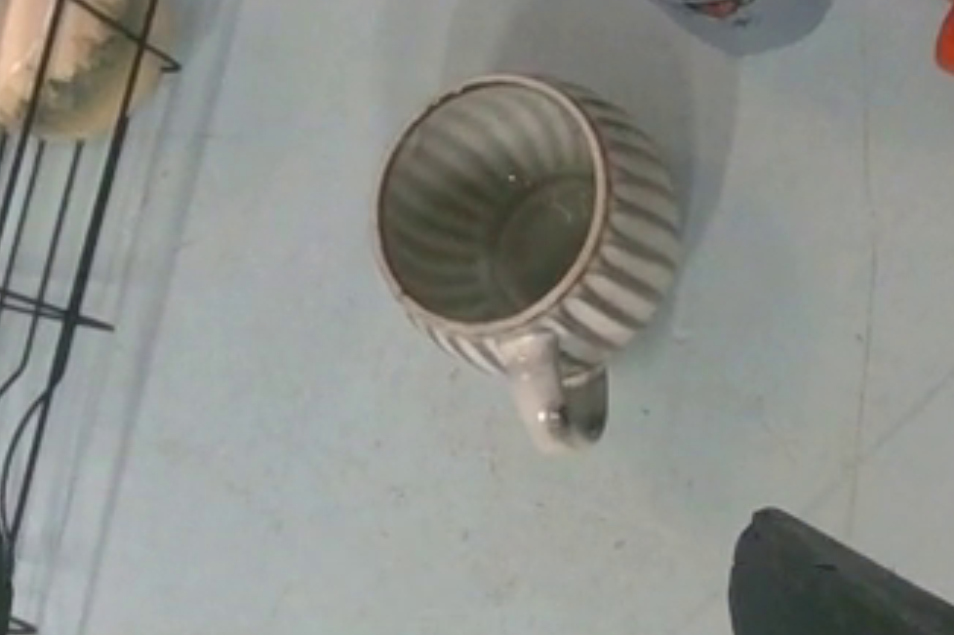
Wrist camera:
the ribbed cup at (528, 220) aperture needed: 10.5 cm.
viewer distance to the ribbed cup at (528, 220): 47.8 cm.
